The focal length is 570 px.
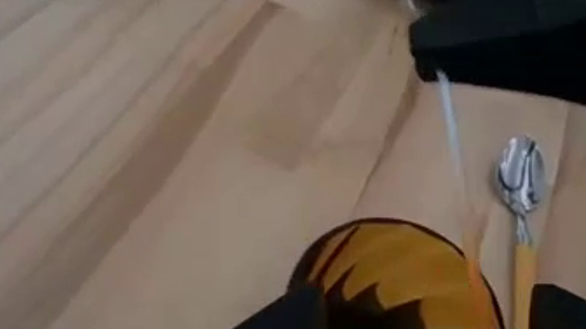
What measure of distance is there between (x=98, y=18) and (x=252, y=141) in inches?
5.96

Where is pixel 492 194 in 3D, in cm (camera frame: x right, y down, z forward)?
(15.7, 2.3, 42.8)

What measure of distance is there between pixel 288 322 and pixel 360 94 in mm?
393

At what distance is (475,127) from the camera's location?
0.470 meters

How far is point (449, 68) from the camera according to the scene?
0.168m

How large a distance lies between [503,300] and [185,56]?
0.293 meters

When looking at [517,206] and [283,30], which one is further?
[283,30]

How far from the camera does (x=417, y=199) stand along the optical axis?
409 mm

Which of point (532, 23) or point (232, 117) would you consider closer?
point (532, 23)

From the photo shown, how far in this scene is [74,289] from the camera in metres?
0.323

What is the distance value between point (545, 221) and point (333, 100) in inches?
7.62

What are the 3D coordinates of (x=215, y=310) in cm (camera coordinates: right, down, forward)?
(-4.4, 8.5, 33.0)

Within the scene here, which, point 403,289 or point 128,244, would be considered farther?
point 128,244

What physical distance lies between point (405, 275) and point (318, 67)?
0.253 metres

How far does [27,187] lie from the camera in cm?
35.7

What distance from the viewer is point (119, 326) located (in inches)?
12.39

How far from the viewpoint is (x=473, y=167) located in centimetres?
44.1

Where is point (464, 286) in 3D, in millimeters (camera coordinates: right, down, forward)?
(77, 54, 242)

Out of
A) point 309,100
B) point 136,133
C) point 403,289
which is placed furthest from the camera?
point 309,100

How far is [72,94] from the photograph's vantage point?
40.5 cm

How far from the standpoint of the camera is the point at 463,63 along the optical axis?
0.165m

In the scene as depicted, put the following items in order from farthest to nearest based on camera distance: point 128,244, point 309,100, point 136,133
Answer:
point 309,100 → point 136,133 → point 128,244

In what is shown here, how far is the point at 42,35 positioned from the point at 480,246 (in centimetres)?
34.2
